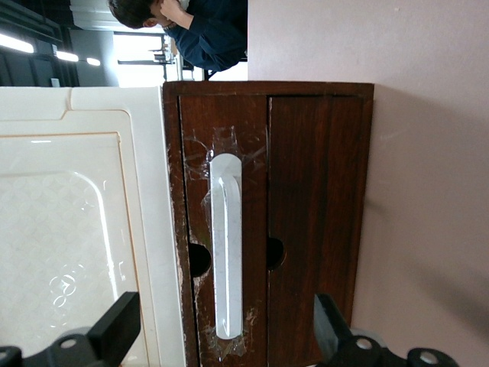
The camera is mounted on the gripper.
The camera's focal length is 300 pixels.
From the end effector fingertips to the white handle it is 10.3 cm.
